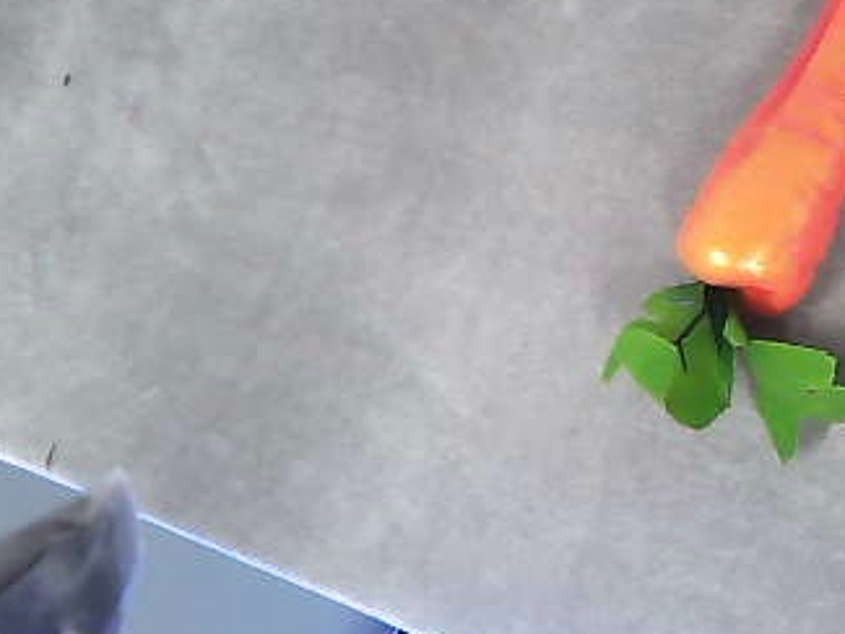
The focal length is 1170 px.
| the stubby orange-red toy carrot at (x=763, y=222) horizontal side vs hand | Right. |
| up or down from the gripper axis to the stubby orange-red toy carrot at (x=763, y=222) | Down. |
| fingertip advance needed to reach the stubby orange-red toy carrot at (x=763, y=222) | 204 mm. |
